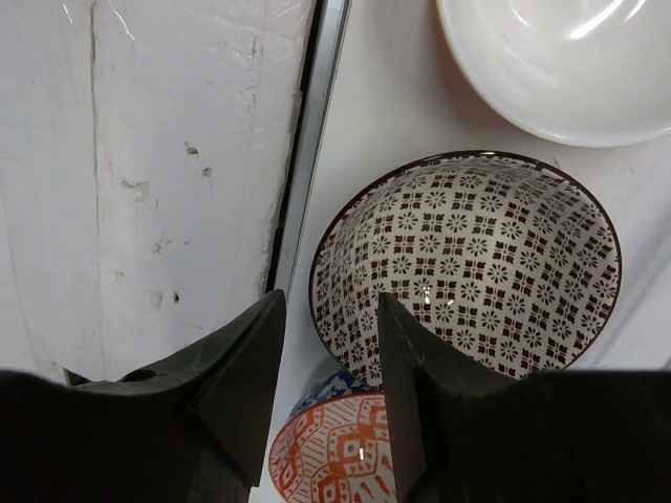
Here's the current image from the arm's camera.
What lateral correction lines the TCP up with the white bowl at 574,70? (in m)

0.094 m to the right

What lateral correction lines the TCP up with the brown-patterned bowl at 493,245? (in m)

0.078 m to the right

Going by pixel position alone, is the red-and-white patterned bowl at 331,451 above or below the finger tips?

below

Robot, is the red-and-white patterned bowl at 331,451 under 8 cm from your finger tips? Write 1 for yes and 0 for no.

0

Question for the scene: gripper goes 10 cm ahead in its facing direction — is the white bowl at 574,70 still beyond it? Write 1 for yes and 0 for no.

0

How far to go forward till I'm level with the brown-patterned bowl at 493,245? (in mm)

49 mm

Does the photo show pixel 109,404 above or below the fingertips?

below

